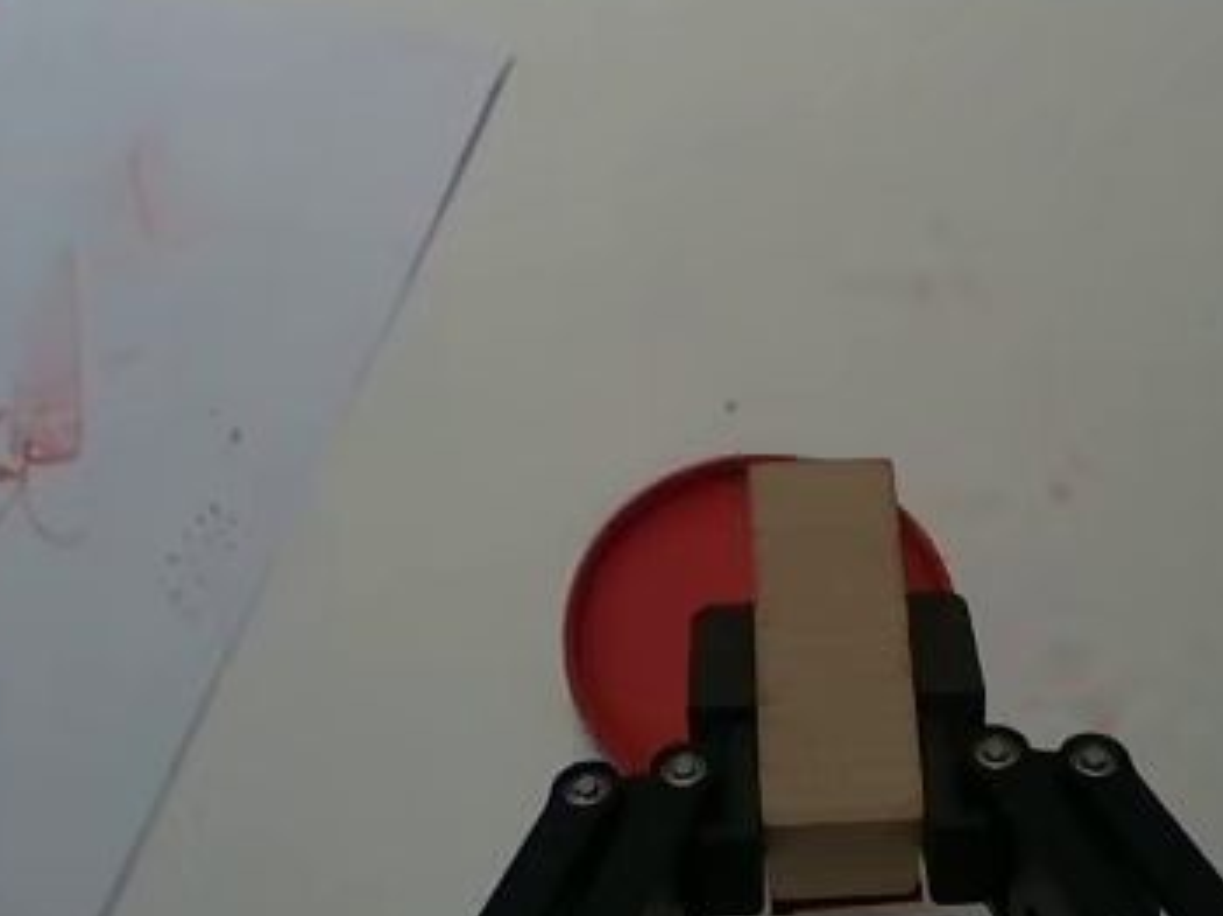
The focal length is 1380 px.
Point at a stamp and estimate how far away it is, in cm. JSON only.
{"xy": [833, 603], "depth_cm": 15.5}
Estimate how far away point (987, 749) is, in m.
0.146
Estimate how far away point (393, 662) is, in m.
0.227
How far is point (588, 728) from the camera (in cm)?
22.5
